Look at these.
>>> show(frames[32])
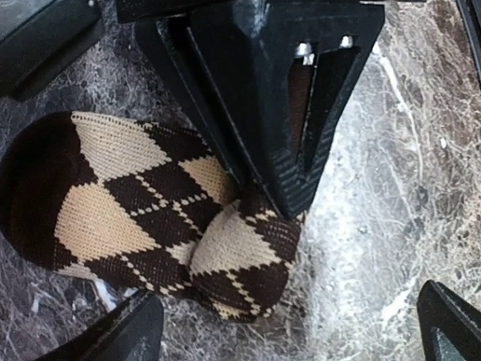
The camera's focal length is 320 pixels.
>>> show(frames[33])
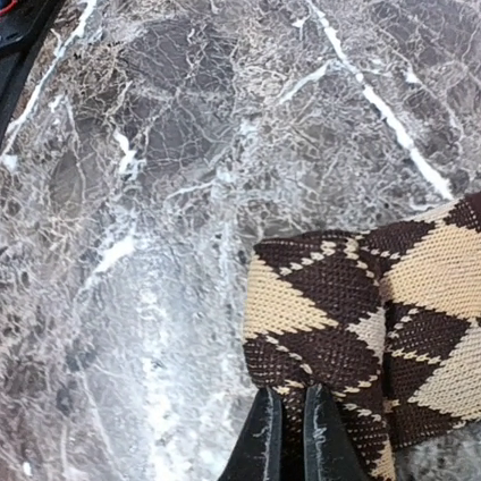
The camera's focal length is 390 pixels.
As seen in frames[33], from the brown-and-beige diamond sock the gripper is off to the left.
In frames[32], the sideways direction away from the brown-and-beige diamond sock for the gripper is right.
